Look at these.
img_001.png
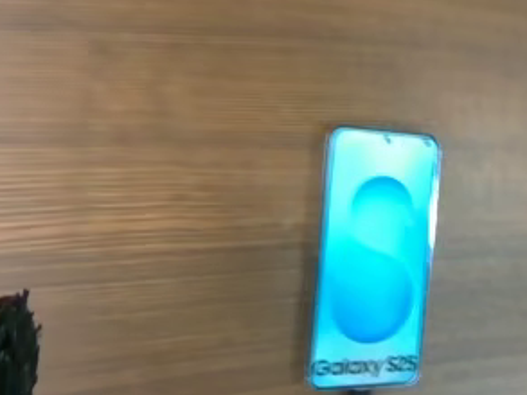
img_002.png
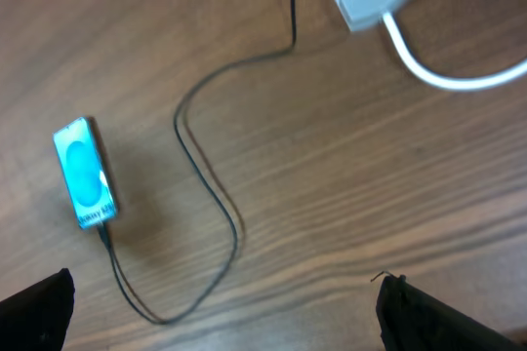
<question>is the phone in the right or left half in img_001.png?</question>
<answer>Right.</answer>
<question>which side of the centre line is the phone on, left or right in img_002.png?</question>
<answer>Left.</answer>
